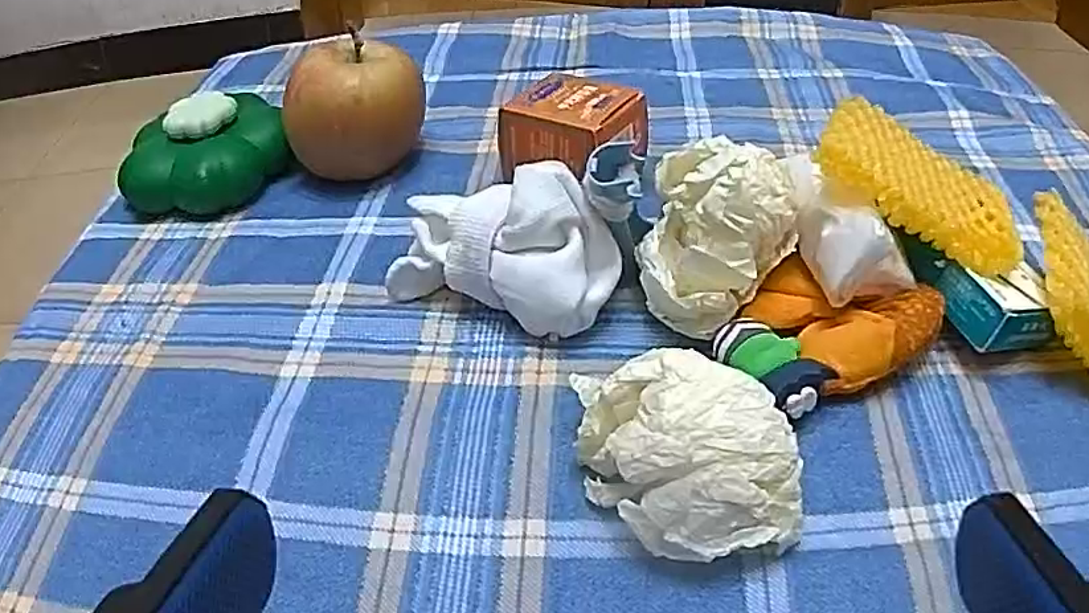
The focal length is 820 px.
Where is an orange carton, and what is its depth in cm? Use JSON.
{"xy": [561, 118], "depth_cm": 33.0}
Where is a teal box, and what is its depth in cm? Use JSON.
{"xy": [1002, 315], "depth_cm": 25.7}
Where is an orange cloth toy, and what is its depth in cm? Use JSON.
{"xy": [863, 339], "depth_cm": 25.4}
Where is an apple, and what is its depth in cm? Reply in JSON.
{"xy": [355, 94], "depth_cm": 33.8}
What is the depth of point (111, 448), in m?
0.231
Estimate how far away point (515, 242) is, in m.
0.271
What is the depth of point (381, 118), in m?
0.345
